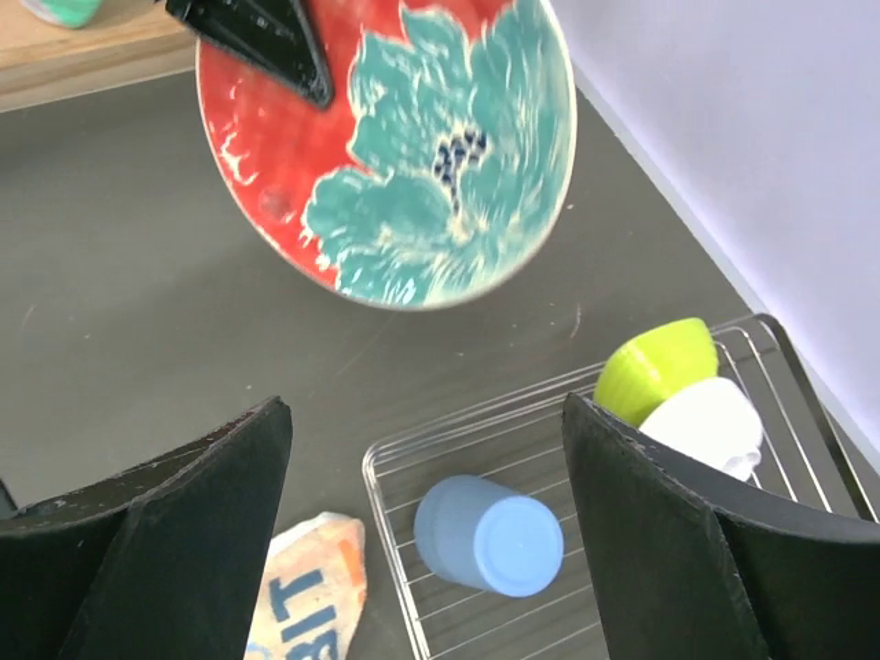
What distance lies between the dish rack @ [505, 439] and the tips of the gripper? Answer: 38.0 cm
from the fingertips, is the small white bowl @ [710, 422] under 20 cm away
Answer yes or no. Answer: no
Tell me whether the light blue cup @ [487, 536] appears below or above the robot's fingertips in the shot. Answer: below
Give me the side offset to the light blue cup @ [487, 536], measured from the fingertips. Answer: right by 3.3 cm
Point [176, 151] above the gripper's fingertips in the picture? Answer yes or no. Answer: yes
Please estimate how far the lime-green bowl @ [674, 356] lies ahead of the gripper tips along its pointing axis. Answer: 17.1 cm
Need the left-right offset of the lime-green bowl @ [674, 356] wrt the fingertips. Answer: right by 18.5 cm
